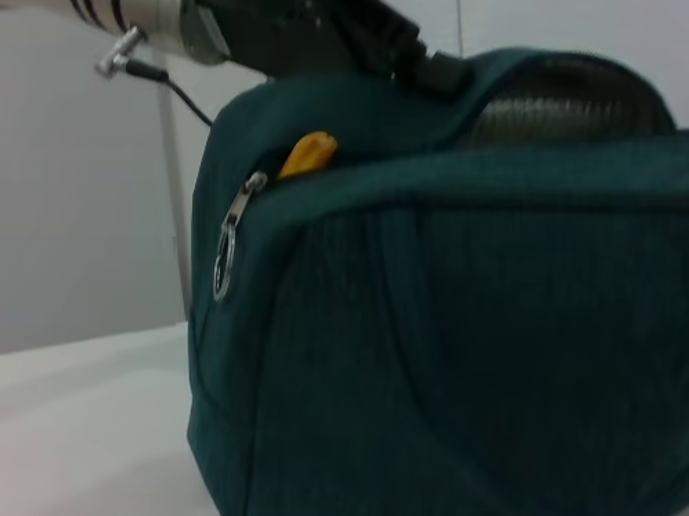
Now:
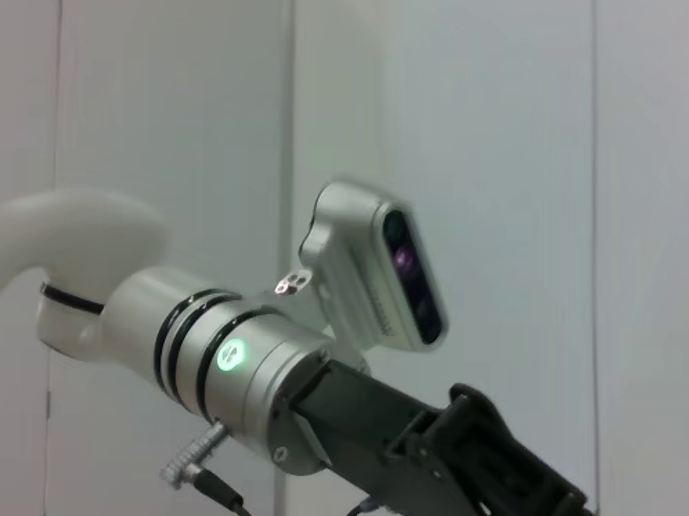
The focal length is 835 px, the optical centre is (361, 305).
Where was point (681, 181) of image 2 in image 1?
out of view
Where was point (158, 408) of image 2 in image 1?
[36, 118]
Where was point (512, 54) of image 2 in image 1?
out of view
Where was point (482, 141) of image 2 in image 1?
out of view
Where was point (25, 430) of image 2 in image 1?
out of view
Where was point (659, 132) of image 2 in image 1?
out of view
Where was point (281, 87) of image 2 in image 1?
out of view
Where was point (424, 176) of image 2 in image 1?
out of view
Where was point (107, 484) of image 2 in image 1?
out of view
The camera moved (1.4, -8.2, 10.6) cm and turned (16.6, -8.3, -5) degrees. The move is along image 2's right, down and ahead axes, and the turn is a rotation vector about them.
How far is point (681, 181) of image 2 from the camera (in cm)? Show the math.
Match in image 1: out of view, so can't triangulate
Estimated depth: about 55.8 cm
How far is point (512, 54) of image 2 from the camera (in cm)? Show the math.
Match in image 1: out of view, so can't triangulate
Estimated depth: about 73.9 cm
